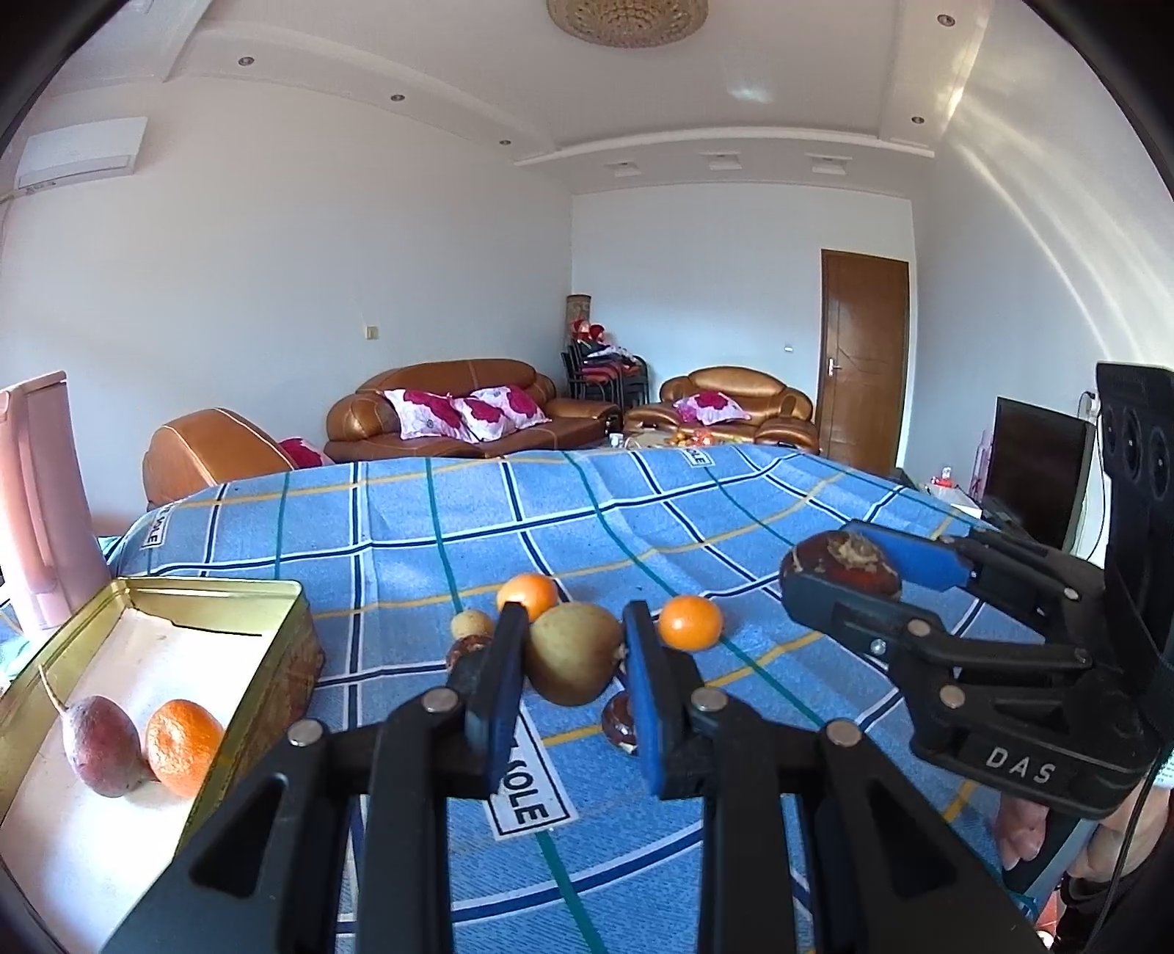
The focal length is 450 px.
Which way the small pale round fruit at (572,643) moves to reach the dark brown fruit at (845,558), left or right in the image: right.
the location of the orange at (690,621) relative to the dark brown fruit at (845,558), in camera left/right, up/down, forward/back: 2.2 cm to the left, 5.4 cm down and 12.9 cm forward
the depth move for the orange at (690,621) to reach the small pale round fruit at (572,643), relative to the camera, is closer
